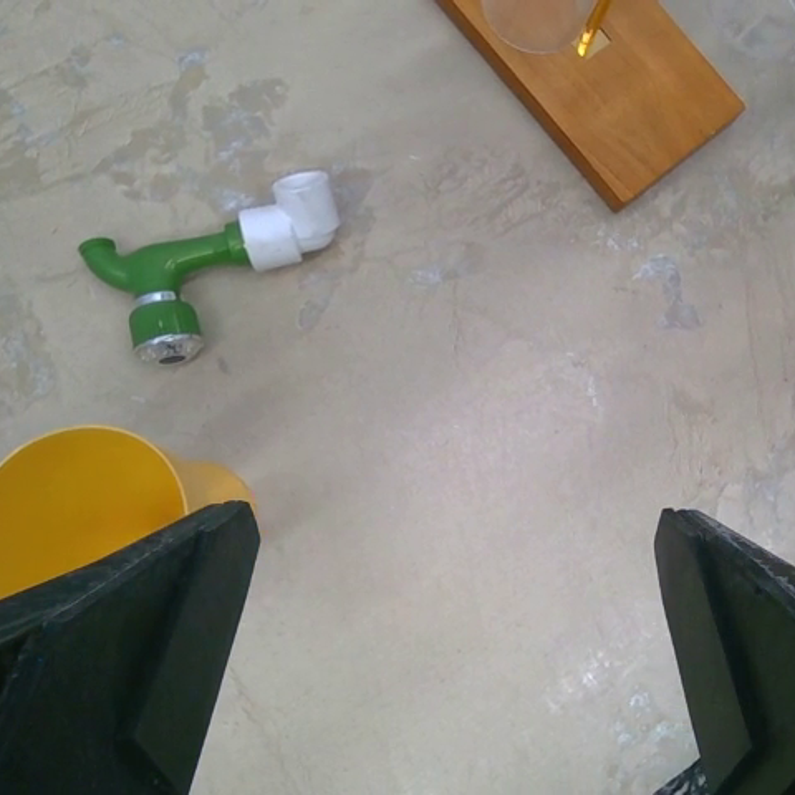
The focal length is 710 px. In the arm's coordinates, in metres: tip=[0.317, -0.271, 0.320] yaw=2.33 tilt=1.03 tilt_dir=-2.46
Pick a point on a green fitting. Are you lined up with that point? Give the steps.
Green fitting: pixel (151, 272)
Going straight down, the gripper lands at: (413, 530)
Gap right in the image ≈ -0.157 m
Gap up in the image ≈ 0.148 m
Image right, in the arm's axes = (cos(yaw), sin(yaw)) = (cos(2.33), sin(2.33)) = (-0.688, 0.725)
Image up, in the arm's axes = (-sin(yaw), cos(yaw)) = (-0.725, -0.688)
Move = gap right × image right + gap up × image up = -0.157 × (-0.688, 0.725) + 0.148 × (-0.725, -0.688) = (0.001, -0.216) m
Goal = tip + move = (0.317, -0.271) + (0.001, -0.216) = (0.318, -0.487) m
Length of the move = √(0.001² + (-0.216)²) = 0.216 m
Lined up (within 0.02 m)? 0.216 ≥ 0.02, so no
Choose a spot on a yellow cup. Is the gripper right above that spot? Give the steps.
Yellow cup: pixel (86, 487)
Going straight down, the gripper lands at: (413, 530)
Gap right in the image ≈ -0.144 m
Gap up in the image ≈ 0.017 m
Image right, in the arm's axes = (cos(yaw), sin(yaw)) = (cos(2.33), sin(2.33)) = (-0.688, 0.725)
Image up, in the arm's axes = (-sin(yaw), cos(yaw)) = (-0.725, -0.688)
Move = gap right × image right + gap up × image up = -0.144 × (-0.688, 0.725) + 0.017 × (-0.725, -0.688) = (0.087, -0.116) m
Goal = tip + move = (0.317, -0.271) + (0.087, -0.116) = (0.404, -0.387) m
Length of the move = √(0.087² + (-0.116)²) = 0.145 m
Lined up (within 0.02 m)? 0.145 ≥ 0.02, so no
